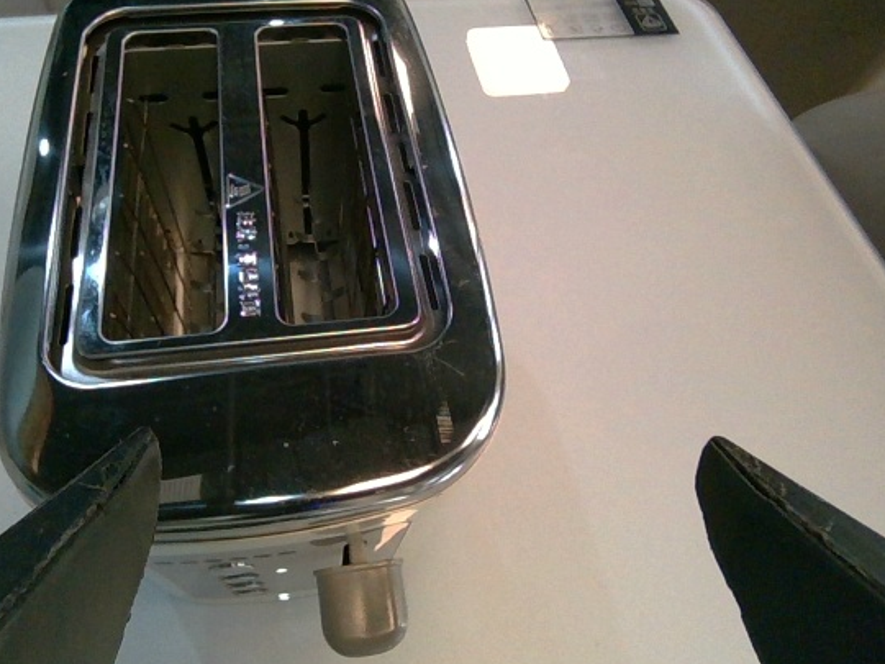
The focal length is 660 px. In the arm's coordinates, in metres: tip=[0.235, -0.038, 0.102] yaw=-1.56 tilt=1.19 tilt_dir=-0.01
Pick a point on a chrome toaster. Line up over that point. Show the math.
Chrome toaster: pixel (243, 235)
Spot straight below the gripper: (370, 647)
Error right in the picture ≈ -0.048 m
Error up in the picture ≈ 0.105 m
Picture right, in the arm's axes = (cos(yaw), sin(yaw)) = (cos(-1.56), sin(-1.56)) = (0.011, -1.000)
Picture up, in the arm's axes = (-sin(yaw), cos(yaw)) = (1.000, 0.011)
Move = error right * picture right + error up * picture up = -0.048 * (0.011, -1.000) + 0.105 * (1.000, 0.011) = (0.104, 0.049) m
New position = tip + move = (0.235, -0.038) + (0.104, 0.049) = (0.339, 0.011) m
Distance to move = sqrt(0.104^2 + 0.049^2) = 0.115 m
Lined up already (within 0.02 m)? 0.115 >= 0.02, so no
